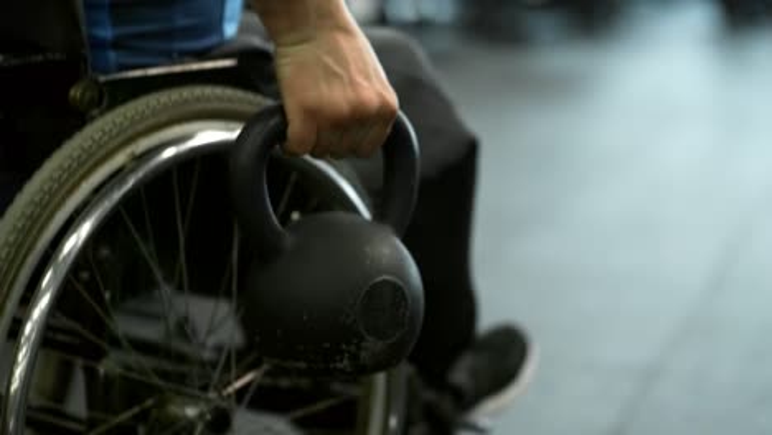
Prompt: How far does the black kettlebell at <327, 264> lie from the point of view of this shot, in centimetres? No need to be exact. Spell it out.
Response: one hundred eighty-four centimetres

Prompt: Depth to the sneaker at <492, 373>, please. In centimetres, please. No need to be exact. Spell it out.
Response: two hundred sixty-one centimetres

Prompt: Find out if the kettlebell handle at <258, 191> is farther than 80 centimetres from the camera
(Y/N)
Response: Y

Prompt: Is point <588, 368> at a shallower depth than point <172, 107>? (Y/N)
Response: N

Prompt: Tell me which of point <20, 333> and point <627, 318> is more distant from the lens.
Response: point <627, 318>

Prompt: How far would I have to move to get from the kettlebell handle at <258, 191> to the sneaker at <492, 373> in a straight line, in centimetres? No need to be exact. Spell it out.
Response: eighty-eight centimetres

